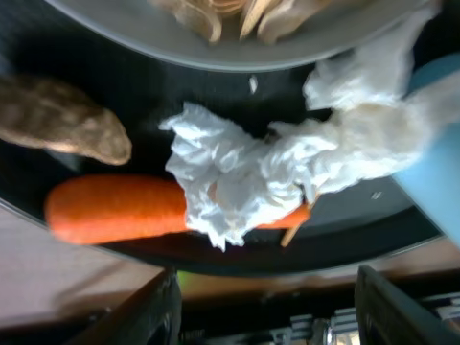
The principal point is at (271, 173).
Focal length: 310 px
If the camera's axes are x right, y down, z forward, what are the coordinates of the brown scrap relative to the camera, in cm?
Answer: -8.4, -2.2, 11.7
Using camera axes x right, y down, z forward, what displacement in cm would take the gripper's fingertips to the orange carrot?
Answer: -7.4, -1.7, 4.6
